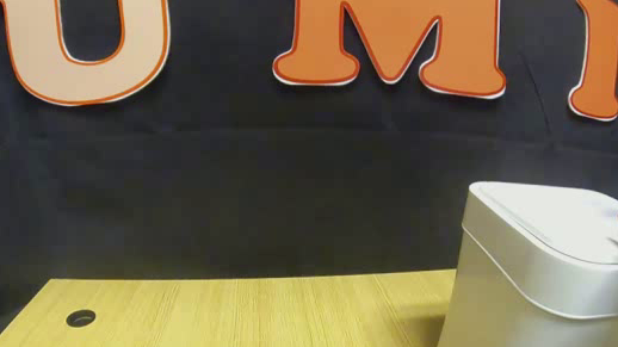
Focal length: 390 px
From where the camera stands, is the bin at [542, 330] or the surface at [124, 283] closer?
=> The bin at [542, 330]
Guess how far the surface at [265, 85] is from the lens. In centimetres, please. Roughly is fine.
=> Roughly 52 cm
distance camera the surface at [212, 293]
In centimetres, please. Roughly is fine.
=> Roughly 60 cm
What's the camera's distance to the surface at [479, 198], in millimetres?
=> Roughly 353 mm
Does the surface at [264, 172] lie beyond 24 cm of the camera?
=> Yes
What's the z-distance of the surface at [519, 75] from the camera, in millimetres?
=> Roughly 553 mm
